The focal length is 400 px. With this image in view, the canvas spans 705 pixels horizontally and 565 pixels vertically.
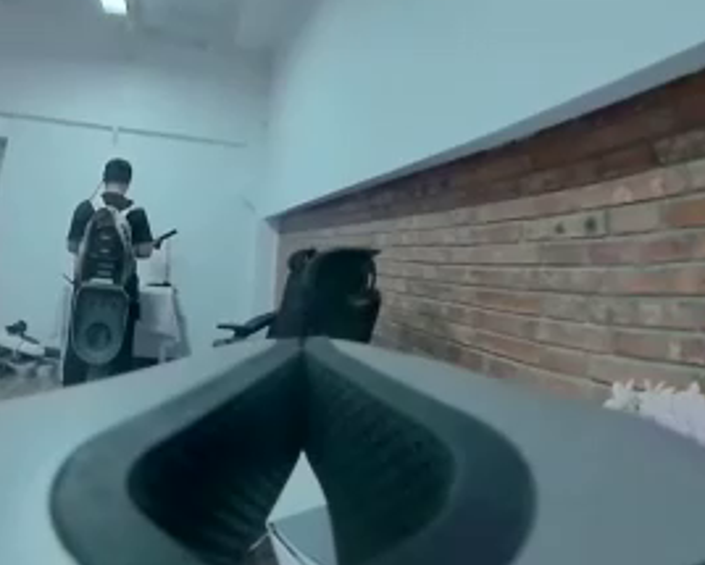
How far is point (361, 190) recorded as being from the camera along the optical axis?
1932 mm

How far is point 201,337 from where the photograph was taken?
3.42m

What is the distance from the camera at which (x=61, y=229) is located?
2.96 meters

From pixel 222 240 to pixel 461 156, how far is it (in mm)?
2772

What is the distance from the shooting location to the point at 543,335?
3.179 feet

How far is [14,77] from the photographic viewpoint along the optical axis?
2568 millimetres

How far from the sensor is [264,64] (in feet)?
11.51

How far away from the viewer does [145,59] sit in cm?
306.5

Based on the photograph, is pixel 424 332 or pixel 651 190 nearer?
pixel 651 190

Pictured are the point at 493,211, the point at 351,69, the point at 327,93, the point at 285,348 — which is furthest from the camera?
the point at 327,93

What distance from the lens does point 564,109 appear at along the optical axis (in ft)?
2.38

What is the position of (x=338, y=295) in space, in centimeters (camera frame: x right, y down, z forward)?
(-4.4, 4.2, 127.2)

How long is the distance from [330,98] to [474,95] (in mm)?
1208

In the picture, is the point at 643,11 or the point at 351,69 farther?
the point at 351,69

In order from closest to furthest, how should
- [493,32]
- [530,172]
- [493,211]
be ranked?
[493,32], [530,172], [493,211]

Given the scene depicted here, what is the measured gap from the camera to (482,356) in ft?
3.84

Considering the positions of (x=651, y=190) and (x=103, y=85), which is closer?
(x=651, y=190)

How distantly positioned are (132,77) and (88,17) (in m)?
0.87

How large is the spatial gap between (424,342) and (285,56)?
9.139ft

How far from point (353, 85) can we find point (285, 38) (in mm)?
2014

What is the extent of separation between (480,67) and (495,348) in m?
0.75

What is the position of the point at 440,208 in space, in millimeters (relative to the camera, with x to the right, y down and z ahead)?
(302, -239, 1343)

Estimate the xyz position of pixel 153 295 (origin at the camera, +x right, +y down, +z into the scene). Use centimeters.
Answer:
(-153.5, 16.9, 297.2)
